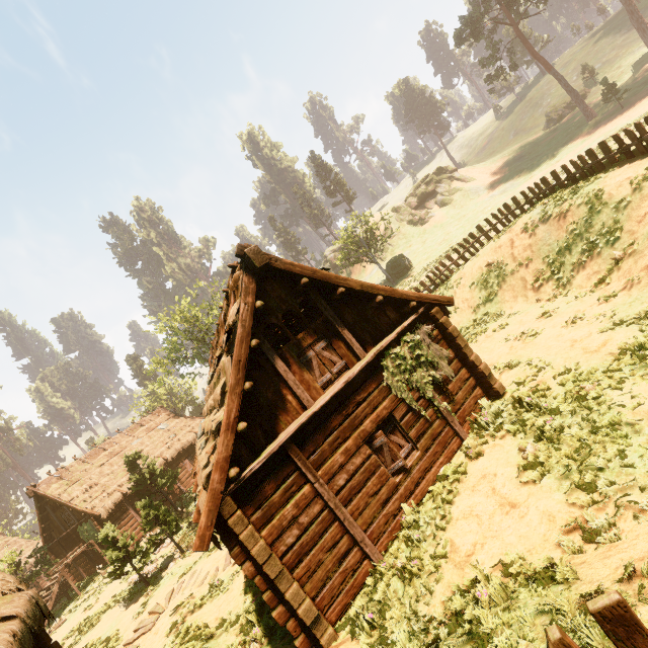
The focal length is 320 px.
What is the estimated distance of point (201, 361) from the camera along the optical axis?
115 ft

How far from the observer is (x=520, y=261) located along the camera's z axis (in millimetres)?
16141

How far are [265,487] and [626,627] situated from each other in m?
6.09

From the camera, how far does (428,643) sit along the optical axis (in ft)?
13.9

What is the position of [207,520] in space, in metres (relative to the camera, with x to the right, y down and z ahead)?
(-2.29, 3.86, 6.34)

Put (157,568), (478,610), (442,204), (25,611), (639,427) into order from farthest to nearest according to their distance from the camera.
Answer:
1. (442,204)
2. (157,568)
3. (639,427)
4. (25,611)
5. (478,610)

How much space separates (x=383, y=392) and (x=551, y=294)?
407 inches

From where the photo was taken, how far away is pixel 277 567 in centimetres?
651

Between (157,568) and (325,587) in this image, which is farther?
(157,568)

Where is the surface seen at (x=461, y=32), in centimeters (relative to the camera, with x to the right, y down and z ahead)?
(1692, -3591, 3997)

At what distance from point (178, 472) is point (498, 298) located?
85.9ft

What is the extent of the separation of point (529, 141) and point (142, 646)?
6754 centimetres

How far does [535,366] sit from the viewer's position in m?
10.1

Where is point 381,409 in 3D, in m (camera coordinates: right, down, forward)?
(1.52, 2.27, 8.61)

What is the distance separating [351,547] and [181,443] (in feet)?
88.0

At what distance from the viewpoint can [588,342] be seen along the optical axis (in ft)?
30.7

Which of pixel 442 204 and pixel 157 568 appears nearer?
pixel 157 568

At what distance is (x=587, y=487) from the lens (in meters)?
5.60

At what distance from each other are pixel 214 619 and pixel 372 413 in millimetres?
8322

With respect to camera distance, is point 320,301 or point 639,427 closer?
point 639,427

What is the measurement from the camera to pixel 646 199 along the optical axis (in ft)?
36.2

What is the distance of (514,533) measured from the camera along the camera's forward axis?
5.89m

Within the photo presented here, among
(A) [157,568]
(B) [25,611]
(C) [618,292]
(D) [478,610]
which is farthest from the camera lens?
(A) [157,568]
